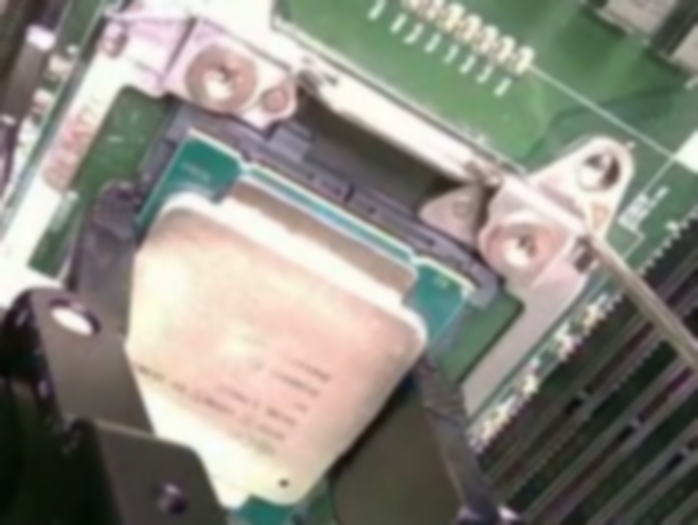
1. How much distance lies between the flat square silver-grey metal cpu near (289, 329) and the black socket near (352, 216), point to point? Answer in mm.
Approximately 17 mm
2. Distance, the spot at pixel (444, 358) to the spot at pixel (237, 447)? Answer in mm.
Approximately 34 mm
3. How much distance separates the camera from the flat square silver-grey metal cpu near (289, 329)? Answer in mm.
Approximately 144 mm
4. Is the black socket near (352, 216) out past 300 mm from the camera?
No
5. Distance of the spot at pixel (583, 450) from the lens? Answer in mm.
Approximately 168 mm
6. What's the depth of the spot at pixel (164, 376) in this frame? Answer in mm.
Approximately 148 mm
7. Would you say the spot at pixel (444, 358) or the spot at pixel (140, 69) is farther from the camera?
The spot at pixel (444, 358)
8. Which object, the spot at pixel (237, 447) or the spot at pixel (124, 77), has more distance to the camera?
The spot at pixel (237, 447)
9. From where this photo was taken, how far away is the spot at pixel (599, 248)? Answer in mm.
Approximately 145 mm
